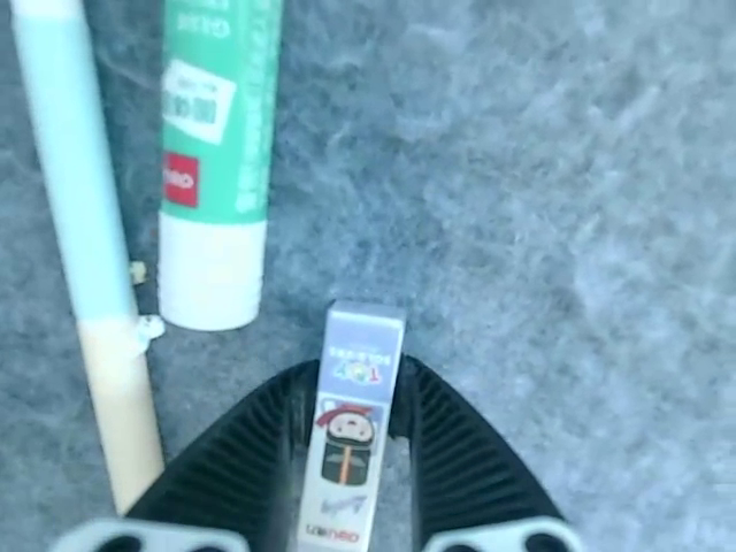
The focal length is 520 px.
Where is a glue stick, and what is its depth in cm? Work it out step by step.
Pixel: (219, 148)
Edge pixels: (162, 162), (269, 166)
Apparent size = √((269 - 162)² + (166 - 162)²) = 107 px
Actual size ≈ 1.8 cm
Depth = focal length × actual size / apparent size = 520 × 1.8 / 107 = 8.7 cm
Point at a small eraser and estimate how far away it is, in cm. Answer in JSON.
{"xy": [342, 472], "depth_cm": 11.1}
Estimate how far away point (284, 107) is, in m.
0.10
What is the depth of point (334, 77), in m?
0.10
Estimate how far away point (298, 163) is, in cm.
10.7
